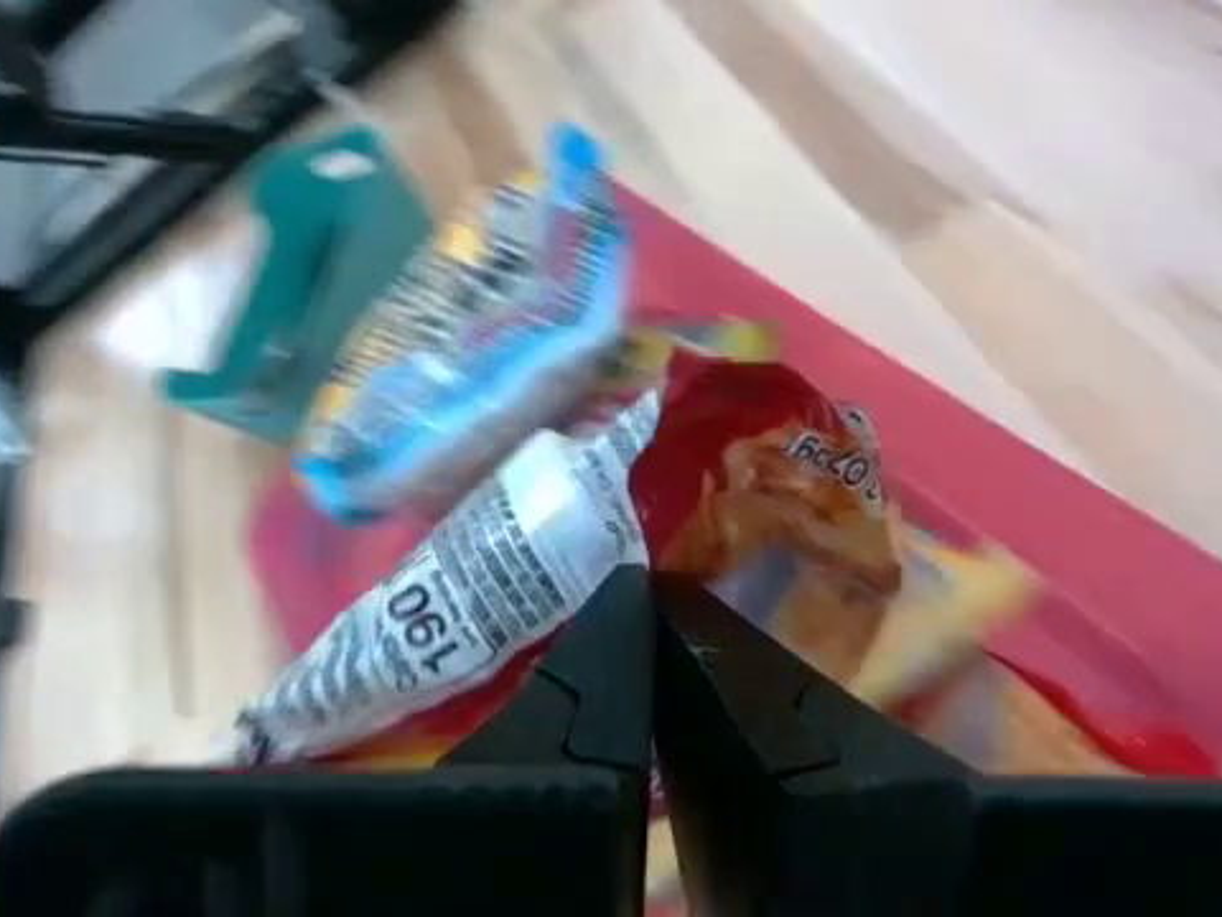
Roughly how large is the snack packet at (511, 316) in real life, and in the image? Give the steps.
Physical size ~ 10.6 cm
Opposite edges: (317, 500), (616, 217)
Size in the image = sqrt((616 - 317)**2 + (500 - 217)**2) = 412 px
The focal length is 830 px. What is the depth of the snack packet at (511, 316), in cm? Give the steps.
Distance = focal length * physical size / size in the image = 830 * 10.6 / 412 = 21.4 cm
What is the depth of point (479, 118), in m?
0.467
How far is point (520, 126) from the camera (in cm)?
44.4
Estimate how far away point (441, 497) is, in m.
0.233
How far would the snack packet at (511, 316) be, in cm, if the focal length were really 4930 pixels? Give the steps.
Distance = focal length * physical size / size in the image = 4930 * 10.6 / 412 = 126.8 cm
